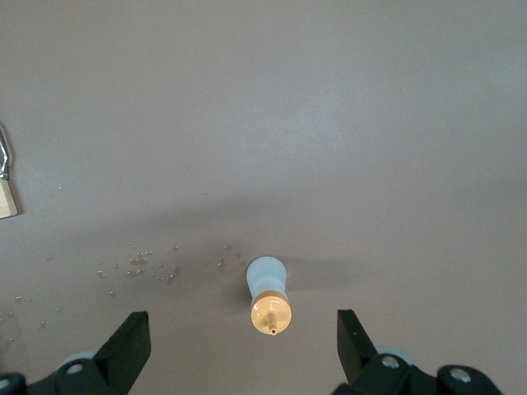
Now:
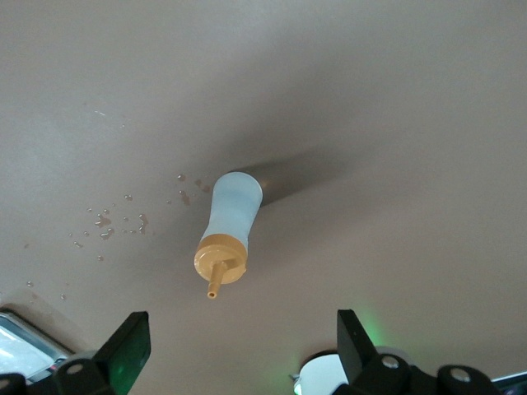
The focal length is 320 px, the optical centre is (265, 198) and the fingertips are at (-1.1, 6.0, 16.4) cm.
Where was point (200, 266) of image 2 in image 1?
[258, 310]
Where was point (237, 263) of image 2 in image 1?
[286, 318]
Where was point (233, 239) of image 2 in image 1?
[285, 298]
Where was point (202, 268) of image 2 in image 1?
[259, 312]
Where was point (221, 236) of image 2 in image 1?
[279, 293]
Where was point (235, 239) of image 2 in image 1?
[286, 299]
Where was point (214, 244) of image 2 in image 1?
[276, 296]
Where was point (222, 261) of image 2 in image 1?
[276, 312]
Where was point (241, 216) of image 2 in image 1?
[280, 288]
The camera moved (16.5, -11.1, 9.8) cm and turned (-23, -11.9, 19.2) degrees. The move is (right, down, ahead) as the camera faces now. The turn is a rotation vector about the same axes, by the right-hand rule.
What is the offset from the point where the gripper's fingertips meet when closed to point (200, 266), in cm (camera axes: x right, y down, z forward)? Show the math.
Match in image 1: (258, 310)
Lens distortion: small
Corrected for the turn = (258, 310) rotated by (23, 11.9, -19.2) degrees = (339, 165)
Shift in x = 339 - 200 = 139 px
Pixels from centre = 339 - 265 = 74 px
Depth = (focal length · move right - pixels from centre · move ahead) / shift = (320 · 16.5 - 74 · 9.8) / 139 = (5280 - 725.2) / 139 = 4554.8 / 139 = 32.8 cm
Right of the camera = (x - centre x) · depth / focal length = (200 - 265) · 32.8 / 320 = -6.7 cm
Down from the camera = (y - centre y) · depth / focal length = (266 - 198) · 32.8 / 320 = 7.0 cm
From the fingertips = (right, down, depth) - fingertips = (-6.7, 7.0, 32.8) - (-1.1, 6.0, 16.4) = (-5.6, 1.0, 16.4) cm
Between the fingers? no
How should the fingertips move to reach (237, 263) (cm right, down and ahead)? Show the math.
Match in image 1: (286, 318)
Lens distortion: small
Corrected for the turn = (286, 318) rotated by (23, 11.9, -19.2) degrees = (368, 164)
Shift in x = 368 - 237 = 131 px
Pixels from centre = 368 - 265 = 103 px
Depth = (focal length · move right - pixels from centre · move ahead) / shift = (320 · 16.5 - 103 · 9.8) / 131 = (5280 - 1009.4) / 131 = 4270.6 / 131 = 32.6 cm
Right of the camera = (x - centre x) · depth / focal length = (237 - 265) · 32.6 / 320 = -2.9 cm
Down from the camera = (y - centre y) · depth / focal length = (263 - 198) · 32.6 / 320 = 6.6 cm
From the fingertips = (right, down, depth) - fingertips = (-2.9, 6.6, 32.6) - (-1.1, 6.0, 16.4) = (-1.8, 0.6, 16.2) cm
Between the fingers? no
